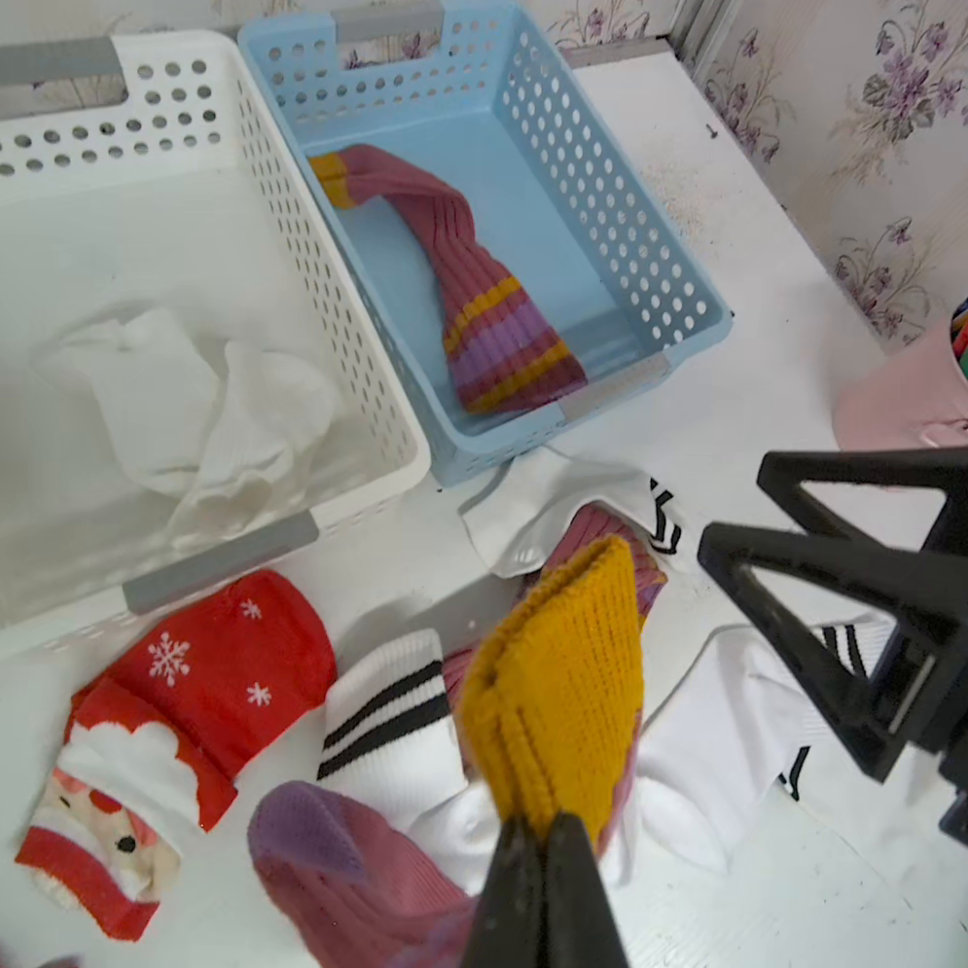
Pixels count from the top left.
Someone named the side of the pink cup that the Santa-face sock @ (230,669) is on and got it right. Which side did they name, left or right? left
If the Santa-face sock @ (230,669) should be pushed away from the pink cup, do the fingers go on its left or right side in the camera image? right
